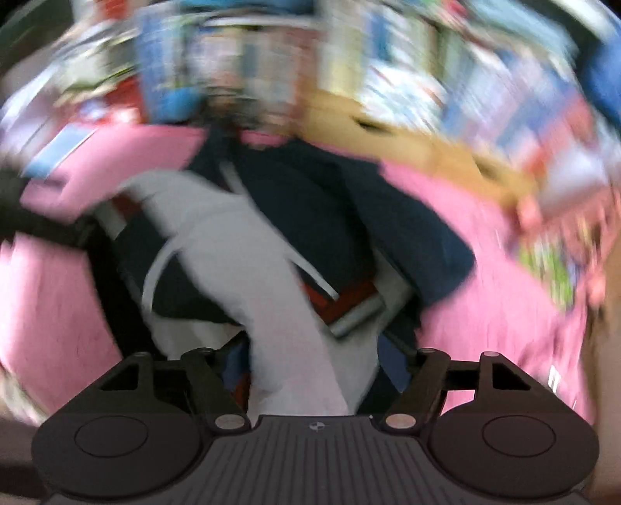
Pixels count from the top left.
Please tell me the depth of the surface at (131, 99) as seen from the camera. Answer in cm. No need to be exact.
Approx. 47 centimetres.
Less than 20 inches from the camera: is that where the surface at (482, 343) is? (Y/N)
Y.
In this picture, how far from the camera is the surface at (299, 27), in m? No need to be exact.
Approx. 0.39 metres.
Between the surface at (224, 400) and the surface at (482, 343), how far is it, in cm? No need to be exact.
Approx. 39 centimetres.
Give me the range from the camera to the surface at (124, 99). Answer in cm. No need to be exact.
Approx. 46 centimetres.
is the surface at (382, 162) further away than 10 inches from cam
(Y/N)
Y.
